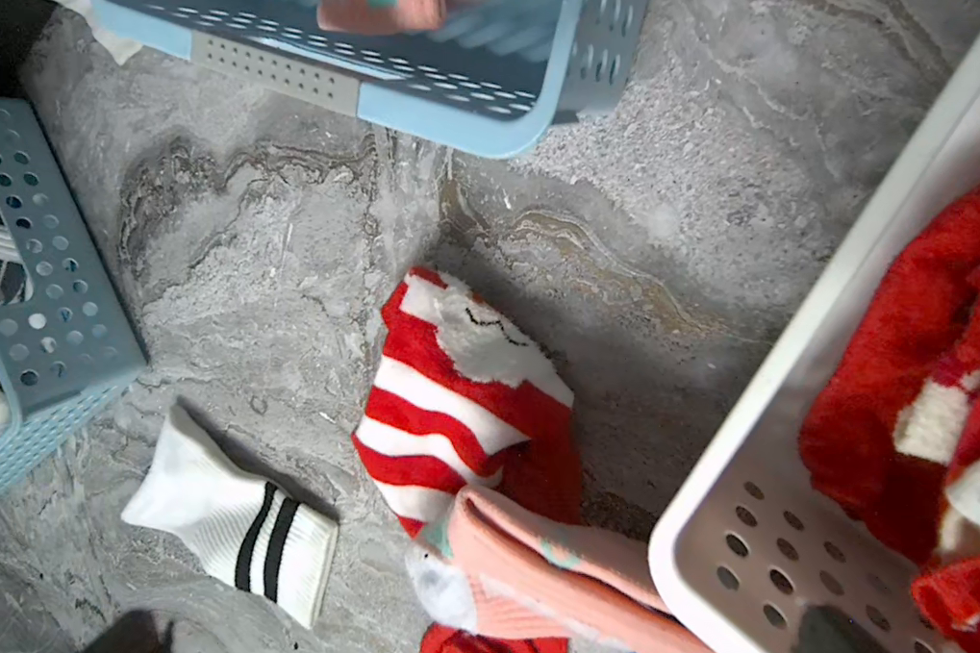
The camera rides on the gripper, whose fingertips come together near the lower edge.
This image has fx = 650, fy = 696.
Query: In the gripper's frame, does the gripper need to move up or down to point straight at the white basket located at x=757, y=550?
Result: Down.
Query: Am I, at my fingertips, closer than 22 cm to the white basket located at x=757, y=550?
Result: Yes.
